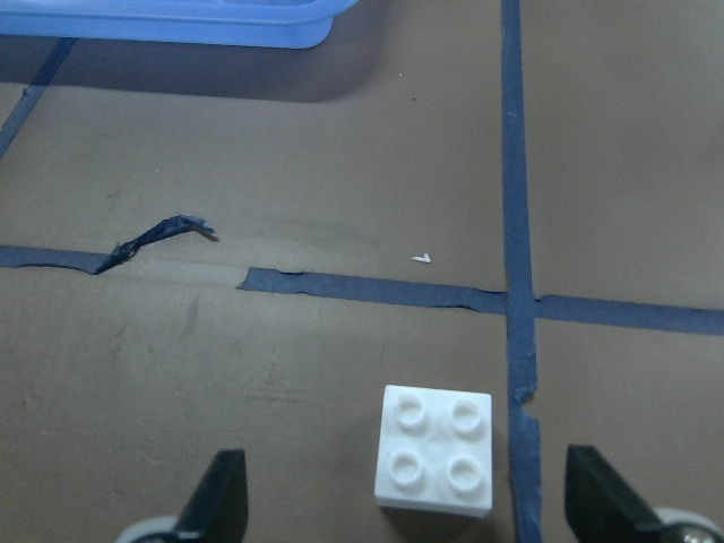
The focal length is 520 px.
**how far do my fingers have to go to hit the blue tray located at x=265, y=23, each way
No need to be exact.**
0.06 meters to the left, then 0.16 meters up, then 0.09 meters forward

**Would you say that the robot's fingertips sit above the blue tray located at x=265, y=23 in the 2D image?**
no

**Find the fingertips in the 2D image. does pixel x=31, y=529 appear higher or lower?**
lower

